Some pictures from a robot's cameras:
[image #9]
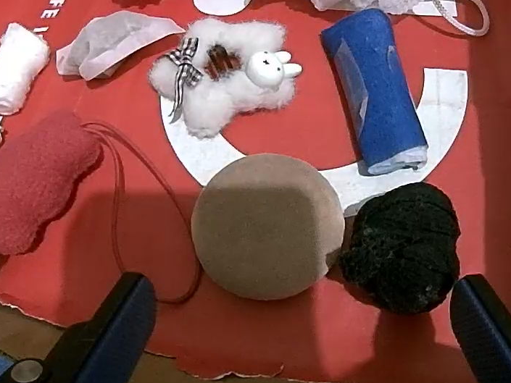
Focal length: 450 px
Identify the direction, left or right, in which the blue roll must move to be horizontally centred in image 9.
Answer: Left
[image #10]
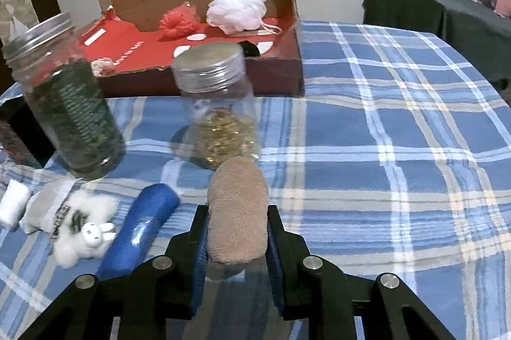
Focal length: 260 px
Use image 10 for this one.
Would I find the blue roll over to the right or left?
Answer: Left
